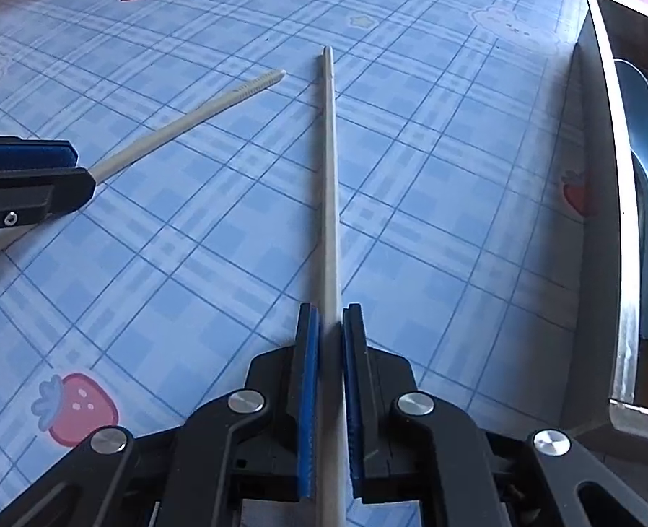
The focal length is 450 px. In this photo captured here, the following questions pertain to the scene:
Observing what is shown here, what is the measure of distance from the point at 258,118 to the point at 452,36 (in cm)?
13.7

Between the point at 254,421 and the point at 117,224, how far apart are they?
109 millimetres

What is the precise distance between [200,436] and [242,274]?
3.13 inches

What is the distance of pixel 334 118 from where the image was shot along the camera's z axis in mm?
187

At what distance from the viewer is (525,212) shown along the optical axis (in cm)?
16.3

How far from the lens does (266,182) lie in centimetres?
16.7

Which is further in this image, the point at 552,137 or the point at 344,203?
the point at 552,137

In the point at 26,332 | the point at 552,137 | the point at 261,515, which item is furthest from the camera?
the point at 552,137

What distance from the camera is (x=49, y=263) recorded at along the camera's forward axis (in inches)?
5.63

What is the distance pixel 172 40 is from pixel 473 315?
0.711ft

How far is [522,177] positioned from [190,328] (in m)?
0.143

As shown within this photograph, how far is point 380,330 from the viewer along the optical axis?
0.136m

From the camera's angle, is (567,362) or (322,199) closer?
(567,362)

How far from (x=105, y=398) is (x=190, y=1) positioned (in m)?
0.256

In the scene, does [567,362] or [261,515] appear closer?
[261,515]

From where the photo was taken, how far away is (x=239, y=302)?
140mm

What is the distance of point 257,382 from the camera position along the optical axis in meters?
0.090

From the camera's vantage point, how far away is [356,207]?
162 mm

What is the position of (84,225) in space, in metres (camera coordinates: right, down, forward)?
(-0.092, -0.012, 0.153)

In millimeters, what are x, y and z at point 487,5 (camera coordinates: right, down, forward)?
(119, -182, 265)

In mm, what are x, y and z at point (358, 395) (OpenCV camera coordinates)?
(7, 27, 87)

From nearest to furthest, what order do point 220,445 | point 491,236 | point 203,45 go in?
point 220,445 < point 491,236 < point 203,45

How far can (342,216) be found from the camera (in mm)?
159
